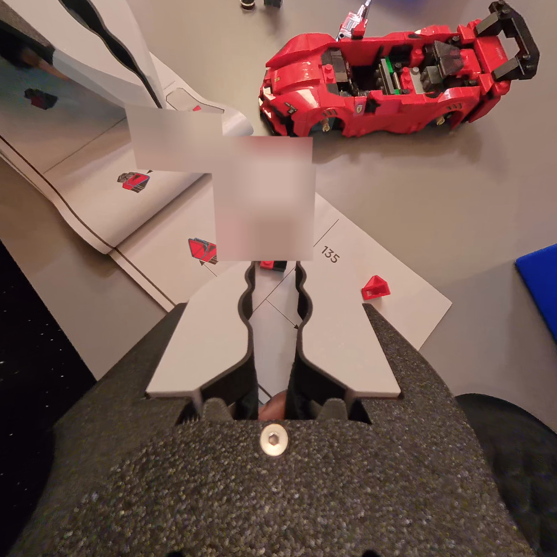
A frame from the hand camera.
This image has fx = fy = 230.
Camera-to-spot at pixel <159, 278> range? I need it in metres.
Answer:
0.147 m.
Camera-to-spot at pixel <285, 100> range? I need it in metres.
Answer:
0.156 m.
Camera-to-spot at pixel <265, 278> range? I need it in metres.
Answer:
0.152 m.
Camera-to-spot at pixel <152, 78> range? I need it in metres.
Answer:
0.153 m.
